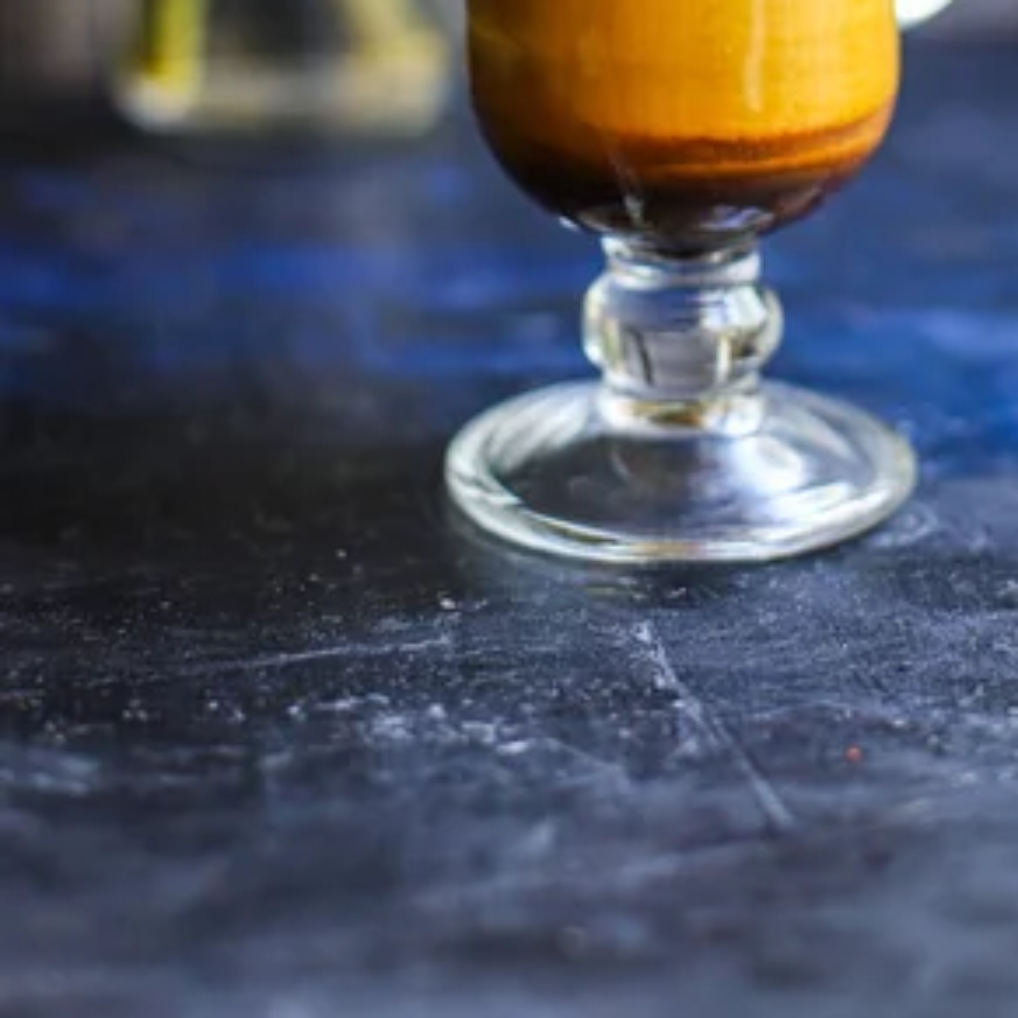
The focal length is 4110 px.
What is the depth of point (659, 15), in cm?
59.3
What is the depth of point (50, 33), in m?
0.880
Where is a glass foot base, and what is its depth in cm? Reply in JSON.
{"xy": [676, 477], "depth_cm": 61.4}
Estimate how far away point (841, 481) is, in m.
0.612
